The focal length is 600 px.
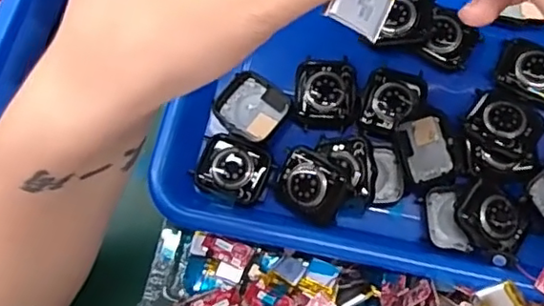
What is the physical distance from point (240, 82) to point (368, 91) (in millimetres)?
78

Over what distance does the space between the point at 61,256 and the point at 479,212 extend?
0.690 ft

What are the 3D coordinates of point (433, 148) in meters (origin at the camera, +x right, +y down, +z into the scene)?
(0.096, -0.003, 0.349)

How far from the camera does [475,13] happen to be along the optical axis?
19.2 centimetres

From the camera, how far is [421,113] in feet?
1.145

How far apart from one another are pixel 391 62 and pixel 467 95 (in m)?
0.050

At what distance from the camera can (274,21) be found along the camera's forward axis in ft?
0.506

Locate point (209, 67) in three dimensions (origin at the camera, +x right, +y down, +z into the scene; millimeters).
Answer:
(-16, -23, 164)

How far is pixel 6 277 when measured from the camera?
0.835 ft

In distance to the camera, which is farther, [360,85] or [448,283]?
[360,85]

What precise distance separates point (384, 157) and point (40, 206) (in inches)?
7.79

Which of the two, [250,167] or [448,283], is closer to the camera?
[448,283]

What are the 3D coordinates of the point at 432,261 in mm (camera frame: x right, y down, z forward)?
(89, 59, 323)

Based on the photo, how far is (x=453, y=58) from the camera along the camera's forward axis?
358mm

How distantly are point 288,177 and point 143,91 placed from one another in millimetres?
186

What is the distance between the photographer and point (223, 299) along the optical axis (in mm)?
348

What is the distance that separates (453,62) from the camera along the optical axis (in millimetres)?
358

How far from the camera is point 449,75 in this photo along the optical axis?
35.8 centimetres

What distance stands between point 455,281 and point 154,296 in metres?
0.172

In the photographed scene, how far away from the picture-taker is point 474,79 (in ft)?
1.165
